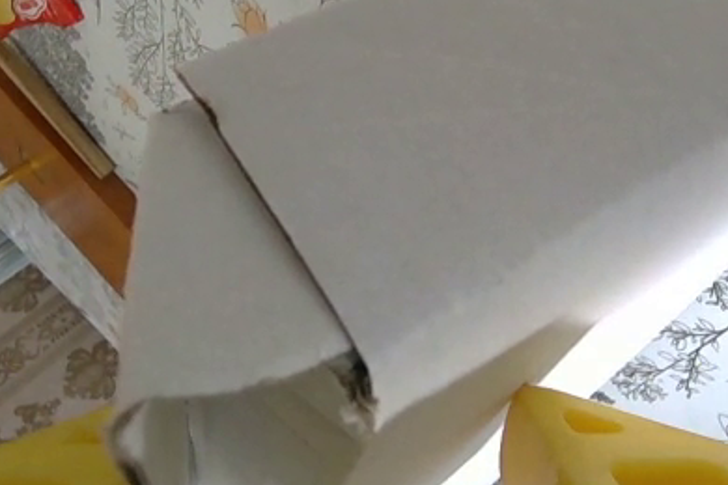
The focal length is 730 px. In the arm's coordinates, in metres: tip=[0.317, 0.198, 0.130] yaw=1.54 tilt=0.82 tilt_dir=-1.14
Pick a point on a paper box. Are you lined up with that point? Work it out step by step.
Paper box: at (430, 198)
Where the gripper would land if lowered straight down: (717, 35)
Gap right in the picture ≈ 0.003 m
Gap up in the picture ≈ 0.039 m (as if seen from straight overhead; perspective puts the point's pixel below the landing spot)
Picture right, in the arm's axes = (cos(yaw), sin(yaw)) = (cos(1.54), sin(1.54)) = (0.031, 1.000)
Picture up, in the arm's axes = (-sin(yaw), cos(yaw)) = (-1.000, 0.031)
Move = gap right × picture right + gap up × picture up = 0.003 × (0.031, 1.000) + 0.039 × (-1.000, 0.031) = (-0.039, 0.004) m
New position = tip + move = (0.317, 0.198) + (-0.039, 0.004) = (0.278, 0.202) m
Distance to move = √((-0.039)² + 0.004²) = 0.039 m
Lined up (within 0.02 m)? 0.039 ≥ 0.02, so no
